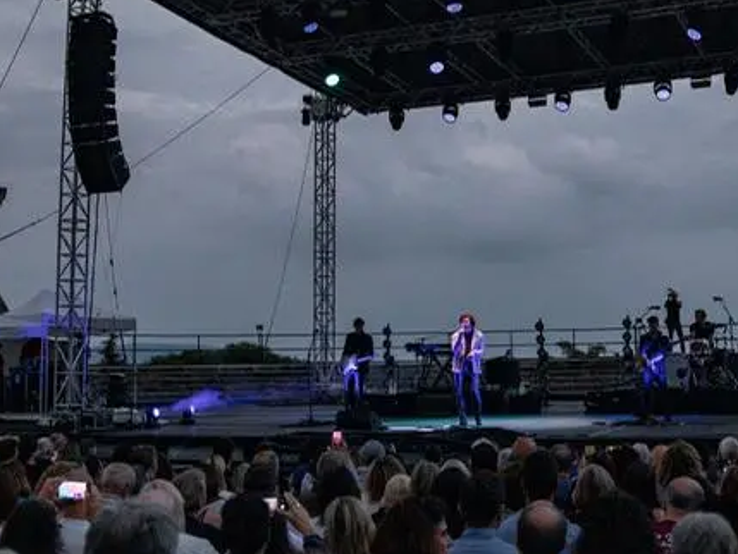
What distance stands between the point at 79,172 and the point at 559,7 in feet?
24.7

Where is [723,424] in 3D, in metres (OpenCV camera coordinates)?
(4.94, 2.05, 13.74)

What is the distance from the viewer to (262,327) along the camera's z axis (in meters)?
23.8

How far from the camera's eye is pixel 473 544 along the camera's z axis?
13.4 ft

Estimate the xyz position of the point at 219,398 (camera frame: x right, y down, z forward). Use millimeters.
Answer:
(-3352, 2747, 23082)

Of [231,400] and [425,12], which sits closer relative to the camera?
[425,12]

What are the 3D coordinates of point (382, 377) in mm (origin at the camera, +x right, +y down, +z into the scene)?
(318, 2233, 22390)

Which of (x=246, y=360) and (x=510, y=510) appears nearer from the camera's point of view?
(x=510, y=510)

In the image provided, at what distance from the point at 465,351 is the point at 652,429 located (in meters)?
2.80

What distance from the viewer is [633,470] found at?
5.75m

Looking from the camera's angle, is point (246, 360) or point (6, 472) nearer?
point (6, 472)

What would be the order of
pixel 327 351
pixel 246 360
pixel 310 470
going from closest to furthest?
pixel 310 470, pixel 327 351, pixel 246 360

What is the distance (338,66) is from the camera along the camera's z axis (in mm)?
18298

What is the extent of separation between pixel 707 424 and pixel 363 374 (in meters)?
4.98

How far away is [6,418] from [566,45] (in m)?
10.8

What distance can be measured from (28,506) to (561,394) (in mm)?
18202

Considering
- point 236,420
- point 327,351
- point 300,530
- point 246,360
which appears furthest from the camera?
point 246,360

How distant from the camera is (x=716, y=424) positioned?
541 inches

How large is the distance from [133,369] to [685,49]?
1349 cm

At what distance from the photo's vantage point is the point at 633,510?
12.3 feet

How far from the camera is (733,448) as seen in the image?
7.18 m

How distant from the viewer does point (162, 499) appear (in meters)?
4.52

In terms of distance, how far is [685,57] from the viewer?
55.6ft
